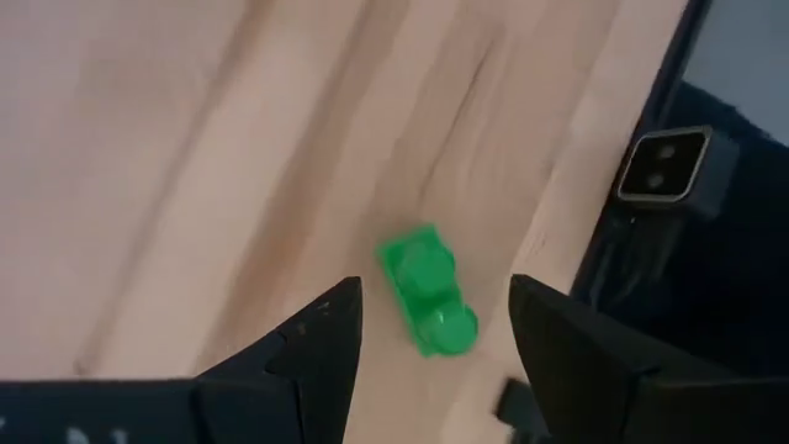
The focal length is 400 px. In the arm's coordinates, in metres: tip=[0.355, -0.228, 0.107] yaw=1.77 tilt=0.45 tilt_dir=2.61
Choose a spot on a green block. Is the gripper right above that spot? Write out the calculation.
Green block: at (417, 259)
Spot straight below the gripper: (355, 258)
Gap right in the picture ≈ 0.023 m
Gap up in the picture ≈ 0.003 m
Picture right, in the arm's axes = (cos(yaw), sin(yaw)) = (cos(1.77), sin(1.77)) = (-0.198, 0.980)
Picture up, in the arm's axes = (-sin(yaw), cos(yaw)) = (-0.980, -0.198)
Move = gap right × picture right + gap up × picture up = 0.023 × (-0.198, 0.980) + 0.003 × (-0.980, -0.198) = (-0.007, 0.022) m
Target = tip + move = (0.355, -0.228) + (-0.007, 0.022) = (0.348, -0.206) m
Distance to move = √((-0.007)² + 0.022²) = 0.023 m
Lined up (within 0.02 m)? 0.023 ≥ 0.02, so no
